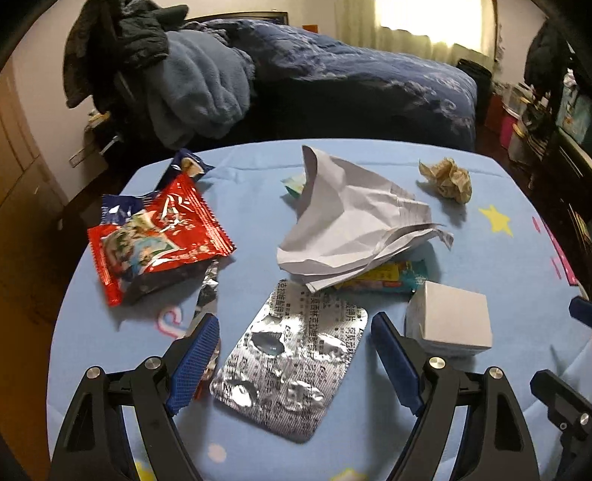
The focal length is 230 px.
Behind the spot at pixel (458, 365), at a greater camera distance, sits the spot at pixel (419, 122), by 33.0 cm.
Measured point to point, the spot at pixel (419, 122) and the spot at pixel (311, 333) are 52.8 cm apart.
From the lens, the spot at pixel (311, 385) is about 9.6 cm away.
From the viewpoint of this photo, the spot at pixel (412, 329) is 10.8 cm away.
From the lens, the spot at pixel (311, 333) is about 11.5 cm away.
